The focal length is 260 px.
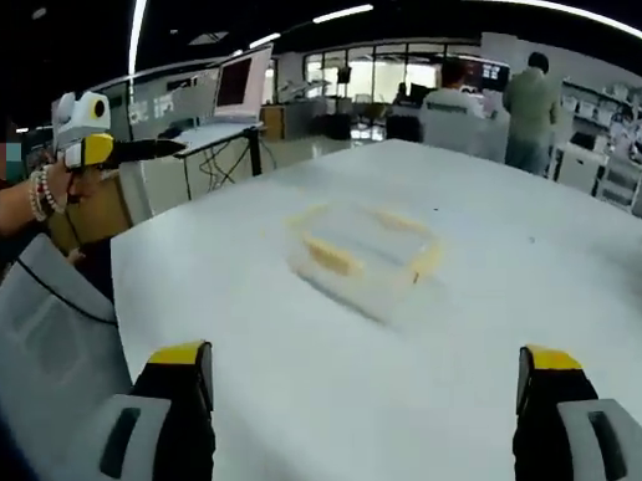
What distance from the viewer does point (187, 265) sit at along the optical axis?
40.0 centimetres

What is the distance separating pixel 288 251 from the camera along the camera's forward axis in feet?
1.36

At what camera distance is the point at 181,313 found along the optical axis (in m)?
0.31

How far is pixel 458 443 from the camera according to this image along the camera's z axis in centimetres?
15.0

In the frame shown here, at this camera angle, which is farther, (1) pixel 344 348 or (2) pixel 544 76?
(2) pixel 544 76

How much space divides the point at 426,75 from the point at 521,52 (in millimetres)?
2313

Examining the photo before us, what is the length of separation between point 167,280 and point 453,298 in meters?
0.42

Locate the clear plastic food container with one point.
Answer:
[361,256]

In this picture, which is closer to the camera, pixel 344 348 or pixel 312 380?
pixel 312 380

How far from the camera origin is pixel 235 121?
2.484 feet

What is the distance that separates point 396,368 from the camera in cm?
22.9

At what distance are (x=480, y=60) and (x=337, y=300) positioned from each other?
3405 millimetres

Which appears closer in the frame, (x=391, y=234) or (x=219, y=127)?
(x=391, y=234)

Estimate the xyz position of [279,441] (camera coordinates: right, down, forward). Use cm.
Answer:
(-4.3, 17.0, 17.5)

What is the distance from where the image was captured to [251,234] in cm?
46.9

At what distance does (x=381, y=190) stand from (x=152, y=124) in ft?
21.24

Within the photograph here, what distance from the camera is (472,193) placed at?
58.2 cm

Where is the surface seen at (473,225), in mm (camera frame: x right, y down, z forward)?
(291, -28, 446)
